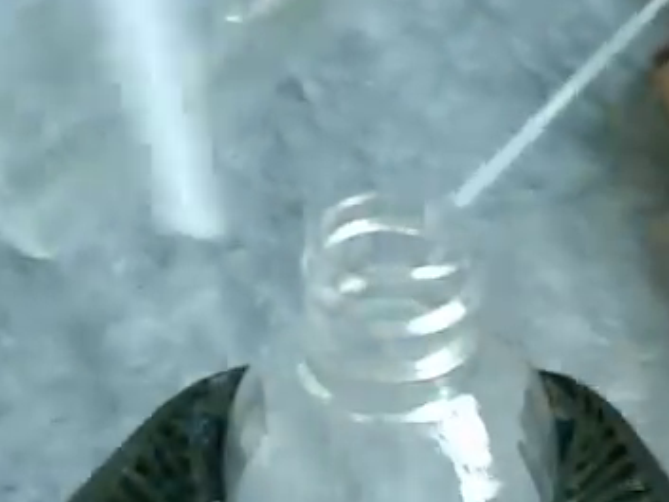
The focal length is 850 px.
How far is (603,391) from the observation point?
192 millimetres

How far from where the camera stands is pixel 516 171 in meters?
0.20

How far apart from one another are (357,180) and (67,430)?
8.1 cm

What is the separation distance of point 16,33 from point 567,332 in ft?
0.46

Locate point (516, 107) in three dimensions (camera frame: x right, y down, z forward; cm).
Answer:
(4.3, -3.4, 19.8)

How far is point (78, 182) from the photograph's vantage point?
19.1 centimetres

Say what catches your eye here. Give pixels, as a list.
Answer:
- clear bottle (385, 321)

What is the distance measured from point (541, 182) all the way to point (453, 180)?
0.02 meters

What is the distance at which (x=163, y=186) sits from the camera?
19.2 centimetres

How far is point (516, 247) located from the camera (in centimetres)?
19.5

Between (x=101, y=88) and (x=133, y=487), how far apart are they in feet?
0.38

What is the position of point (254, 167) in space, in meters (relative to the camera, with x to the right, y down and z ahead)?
(-0.018, -0.019, 0.193)

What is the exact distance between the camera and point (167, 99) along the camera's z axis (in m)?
0.19

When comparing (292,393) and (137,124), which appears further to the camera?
(137,124)

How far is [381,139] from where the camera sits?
196mm

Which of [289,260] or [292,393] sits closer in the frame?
[292,393]

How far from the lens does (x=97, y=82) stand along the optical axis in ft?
0.63
